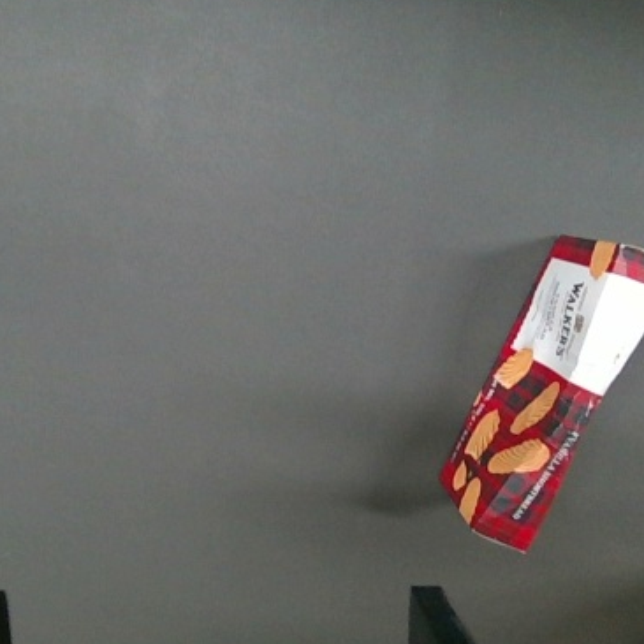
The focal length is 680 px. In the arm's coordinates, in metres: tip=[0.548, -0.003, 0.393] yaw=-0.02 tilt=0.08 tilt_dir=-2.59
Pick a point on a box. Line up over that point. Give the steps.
Box: pixel (599, 292)
Going straight down, the gripper lands at: (269, 340)
Error right in the image ~ 0.214 m
Error up in the image ~ 0.045 m
Image right, in the arm's axes = (cos(yaw), sin(yaw)) = (cos(-0.02), sin(-0.02)) = (1.000, -0.020)
Image up, in the arm's axes = (-sin(yaw), cos(yaw)) = (0.020, 1.000)
Move = error right * image right + error up * image up = 0.214 * (1.000, -0.020) + 0.045 * (0.020, 1.000) = (0.215, 0.041) m
Target = tip + move = (0.548, -0.003) + (0.215, 0.041) = (0.763, 0.038) m
Length of the move = sqrt(0.215**2 + 0.041**2) = 0.219 m
Lined up already (within 0.02 m)? 0.219 >= 0.02, so no
